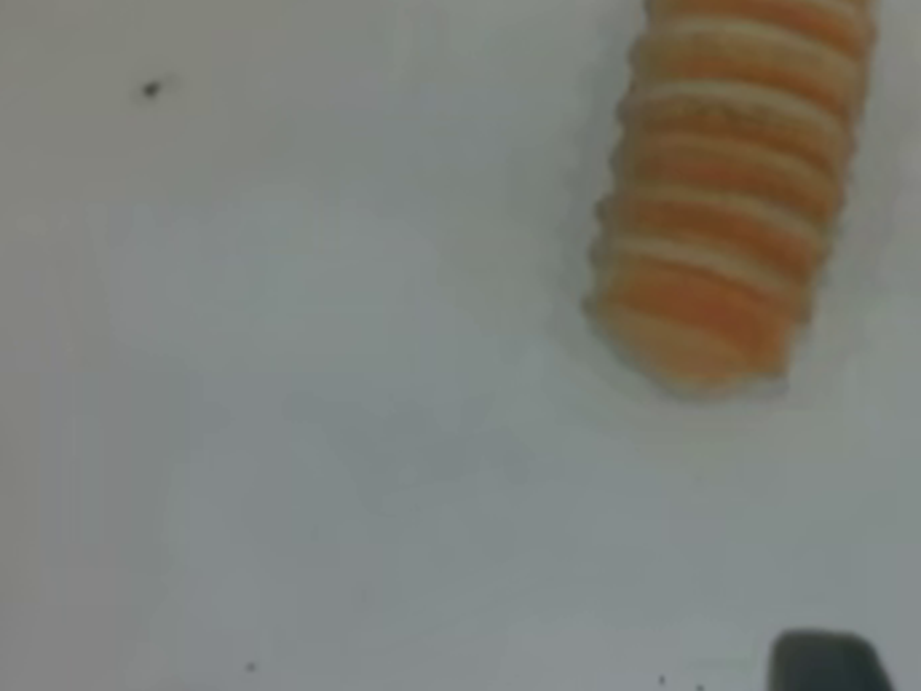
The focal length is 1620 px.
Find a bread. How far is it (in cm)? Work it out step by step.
Pixel: (737, 124)
Edges: (620, 109), (854, 157)
Apparent size = √((854 − 620)² + (157 − 109)²) = 239 px
True size ≈ 6.3 cm
Depth = focal length × true size / apparent size = 1620 × 6.3 / 239 = 42.7 cm
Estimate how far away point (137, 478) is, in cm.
44.5
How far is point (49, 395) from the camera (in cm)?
45.5
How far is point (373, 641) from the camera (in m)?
0.426
